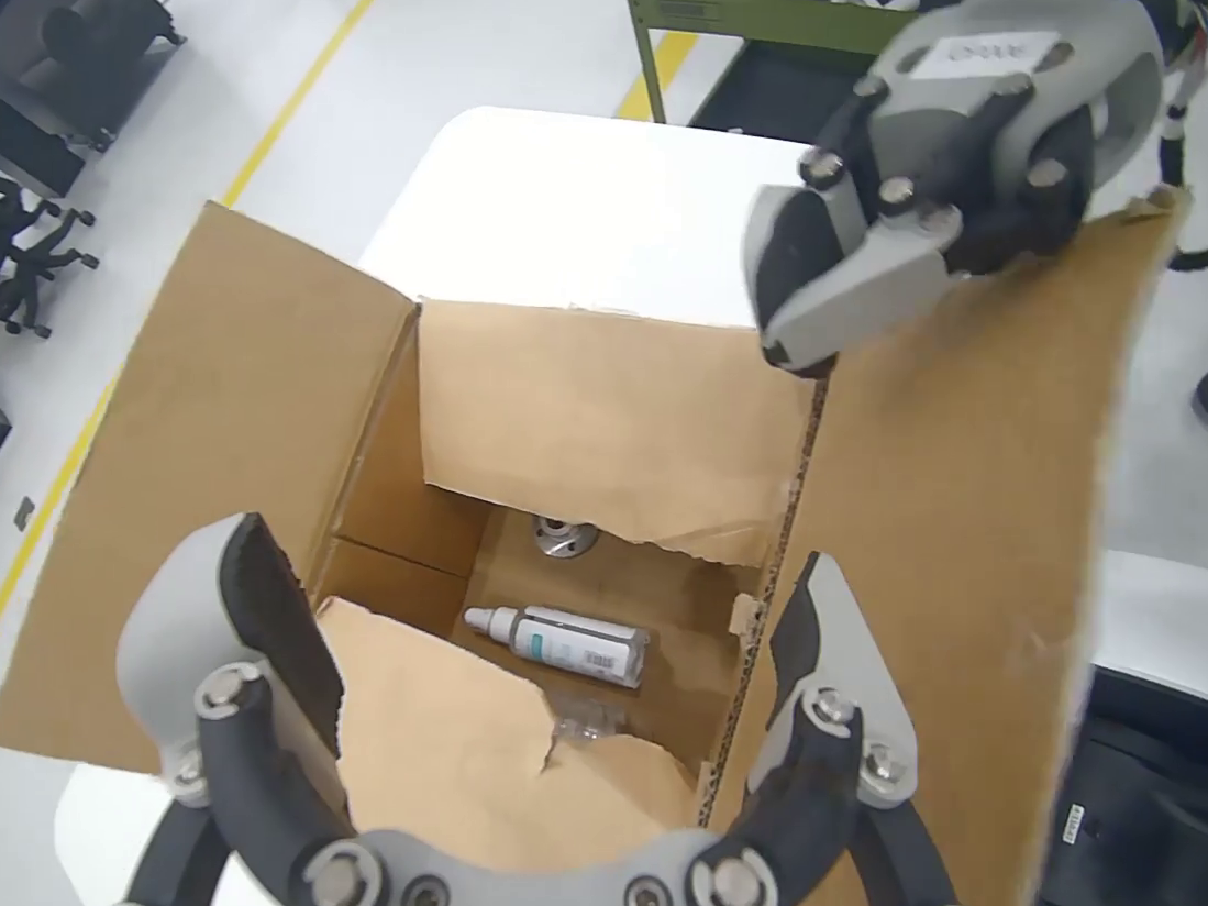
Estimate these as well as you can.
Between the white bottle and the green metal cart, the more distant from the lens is the green metal cart.
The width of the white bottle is 4 centimetres.
